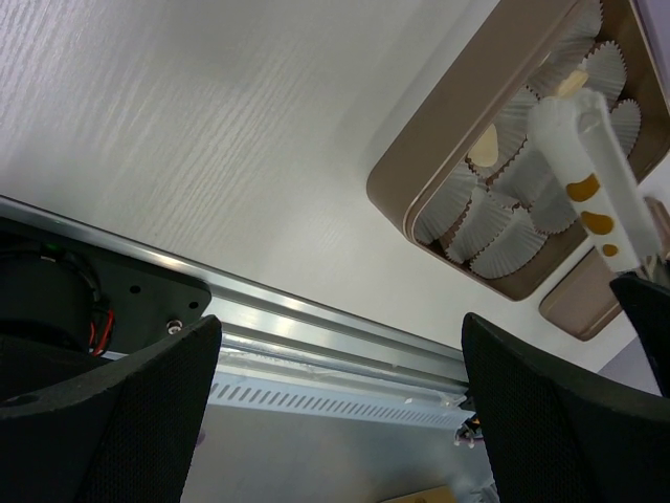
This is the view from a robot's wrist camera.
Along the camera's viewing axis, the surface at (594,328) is 60.8 cm out.
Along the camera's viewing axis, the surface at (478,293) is 44.0 cm out.
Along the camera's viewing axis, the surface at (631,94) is 31.5 cm out.
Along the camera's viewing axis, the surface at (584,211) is 22.1 cm out.
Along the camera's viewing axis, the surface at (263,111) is 23.8 cm out.
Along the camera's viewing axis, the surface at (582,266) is 48.9 cm out.
